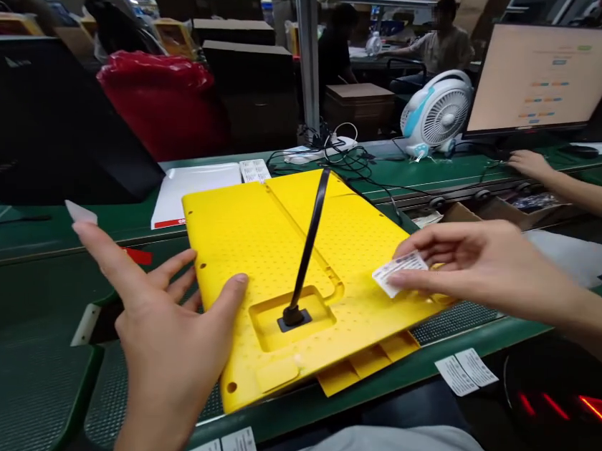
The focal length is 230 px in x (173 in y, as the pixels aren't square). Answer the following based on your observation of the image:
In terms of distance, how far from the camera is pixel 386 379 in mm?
260

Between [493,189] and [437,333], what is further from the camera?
[493,189]

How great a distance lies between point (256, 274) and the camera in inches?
8.77

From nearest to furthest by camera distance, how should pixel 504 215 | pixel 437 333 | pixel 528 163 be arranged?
pixel 437 333 → pixel 528 163 → pixel 504 215

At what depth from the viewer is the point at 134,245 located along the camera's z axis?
0.53 m

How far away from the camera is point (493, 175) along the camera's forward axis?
26.28 inches

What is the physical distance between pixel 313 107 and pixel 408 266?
78.2cm

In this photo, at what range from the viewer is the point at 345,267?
0.22 meters

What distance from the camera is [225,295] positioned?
0.19 meters

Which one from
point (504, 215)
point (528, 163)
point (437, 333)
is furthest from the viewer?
point (504, 215)

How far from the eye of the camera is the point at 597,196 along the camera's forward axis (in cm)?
44.2

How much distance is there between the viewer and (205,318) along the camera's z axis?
170 millimetres

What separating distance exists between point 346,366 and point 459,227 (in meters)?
0.21

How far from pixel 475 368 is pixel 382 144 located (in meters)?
0.89

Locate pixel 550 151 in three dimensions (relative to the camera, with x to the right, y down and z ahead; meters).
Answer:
(0.955, -0.383, 0.776)

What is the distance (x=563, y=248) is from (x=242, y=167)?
1130mm

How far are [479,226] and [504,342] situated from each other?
1.003 ft

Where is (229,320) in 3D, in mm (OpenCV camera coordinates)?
(-52, 95, 177)

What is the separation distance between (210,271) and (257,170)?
1.780 ft

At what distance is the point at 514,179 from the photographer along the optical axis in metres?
0.68

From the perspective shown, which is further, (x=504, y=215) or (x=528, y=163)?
(x=504, y=215)

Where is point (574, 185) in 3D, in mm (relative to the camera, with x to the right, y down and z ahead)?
(670, -132, 483)
